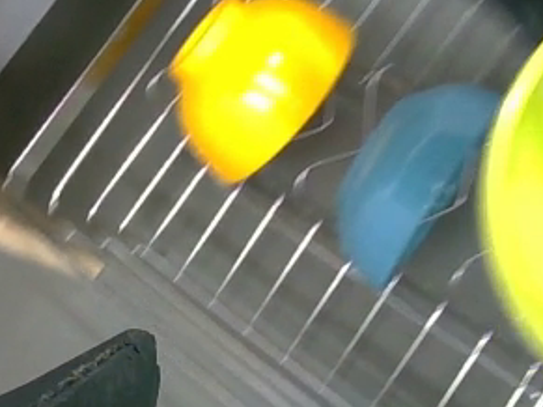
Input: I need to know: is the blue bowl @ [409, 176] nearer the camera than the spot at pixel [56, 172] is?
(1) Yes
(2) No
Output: (1)
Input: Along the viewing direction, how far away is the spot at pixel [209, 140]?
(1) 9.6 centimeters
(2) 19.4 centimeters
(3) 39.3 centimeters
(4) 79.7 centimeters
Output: (3)
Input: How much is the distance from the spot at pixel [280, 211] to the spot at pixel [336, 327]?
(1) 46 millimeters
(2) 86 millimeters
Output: (2)
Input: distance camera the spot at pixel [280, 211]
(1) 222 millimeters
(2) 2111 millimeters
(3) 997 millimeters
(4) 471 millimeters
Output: (4)
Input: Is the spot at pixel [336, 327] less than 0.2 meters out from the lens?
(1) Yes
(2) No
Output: (2)
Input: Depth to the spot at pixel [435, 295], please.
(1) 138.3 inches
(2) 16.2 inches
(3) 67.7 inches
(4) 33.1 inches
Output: (2)
